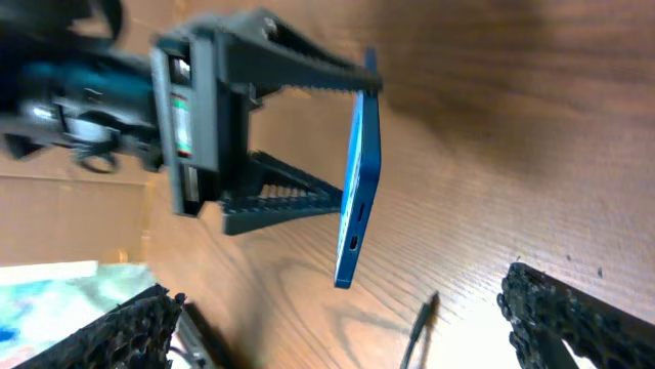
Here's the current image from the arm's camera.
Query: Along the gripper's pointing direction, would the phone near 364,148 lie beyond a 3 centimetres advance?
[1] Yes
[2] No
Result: 1
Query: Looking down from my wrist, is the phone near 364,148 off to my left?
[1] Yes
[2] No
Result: 2
